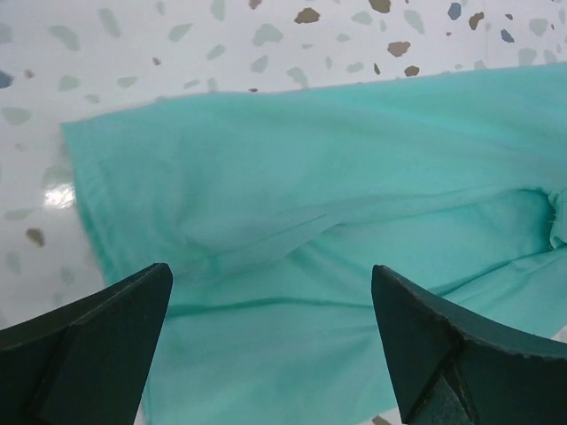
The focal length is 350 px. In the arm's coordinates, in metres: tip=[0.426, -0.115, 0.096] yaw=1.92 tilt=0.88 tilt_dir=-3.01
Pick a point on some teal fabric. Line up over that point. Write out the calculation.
Teal fabric: pixel (270, 198)
Spot straight below the gripper: (241, 252)
Error right in the picture ≈ 0.020 m
Error up in the picture ≈ 0.037 m
Picture right, in the arm's axes = (cos(yaw), sin(yaw)) = (cos(1.92), sin(1.92)) = (-0.342, 0.940)
Picture up, in the arm's axes = (-sin(yaw), cos(yaw)) = (-0.940, -0.342)
Move = error right × picture right + error up × picture up = 0.020 × (-0.342, 0.940) + 0.037 × (-0.940, -0.342) = (-0.042, 0.006) m
Target = tip + move = (0.426, -0.115) + (-0.042, 0.006) = (0.384, -0.109) m
Distance to move = √((-0.042)² + 0.006²) = 0.042 m
Lined up to begin with (within 0.02 m)? 0.042 ≥ 0.02, so no
